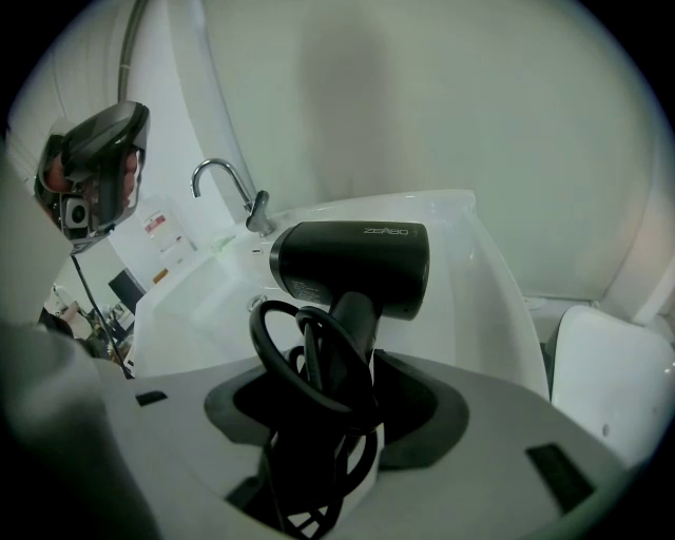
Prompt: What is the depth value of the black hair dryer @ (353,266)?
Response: 4.1in

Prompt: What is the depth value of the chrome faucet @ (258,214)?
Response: 13.9in

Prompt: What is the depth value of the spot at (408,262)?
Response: 3.9in

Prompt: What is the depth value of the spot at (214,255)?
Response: 20.5in

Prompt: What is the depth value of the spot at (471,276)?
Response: 6.0in

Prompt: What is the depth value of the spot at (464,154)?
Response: 10.2in

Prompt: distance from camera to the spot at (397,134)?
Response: 11.8in

